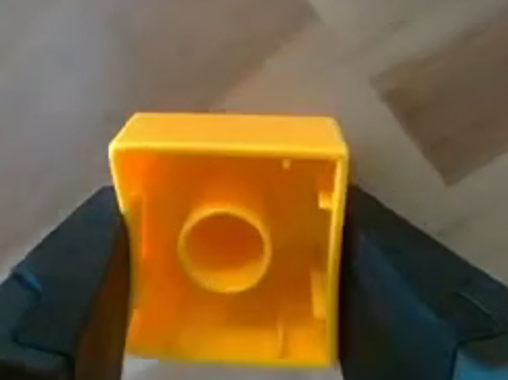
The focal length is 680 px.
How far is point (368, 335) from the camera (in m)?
0.081
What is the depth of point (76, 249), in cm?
8.1
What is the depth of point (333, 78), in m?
0.109
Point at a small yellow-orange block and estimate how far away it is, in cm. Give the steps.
Pixel: (231, 182)
Edges: (222, 362), (229, 116)
Apparent size = √((229 − 222)² + (362 − 116)²) = 246 px
True size ≈ 3.6 cm
Distance from the camera = focal length × true size / apparent size = 680 × 3.6 / 246 = 10.0 cm
